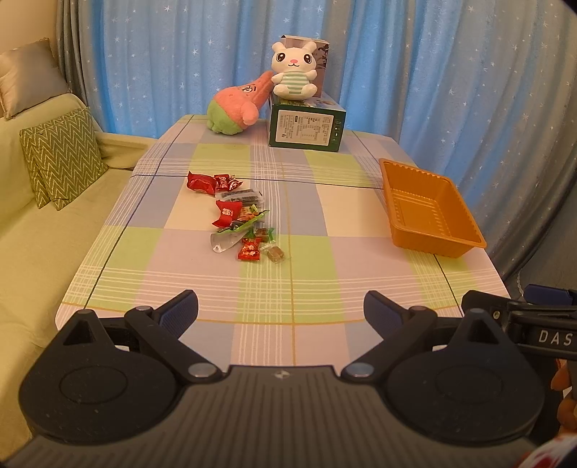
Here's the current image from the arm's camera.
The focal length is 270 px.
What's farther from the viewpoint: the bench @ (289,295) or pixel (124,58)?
pixel (124,58)
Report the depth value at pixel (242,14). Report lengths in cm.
about 80.4 cm
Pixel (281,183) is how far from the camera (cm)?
about 59.5 cm
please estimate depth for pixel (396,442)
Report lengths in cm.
about 3.5 cm
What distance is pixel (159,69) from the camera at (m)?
about 1.003 m
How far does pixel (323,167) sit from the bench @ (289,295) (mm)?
about 402 mm
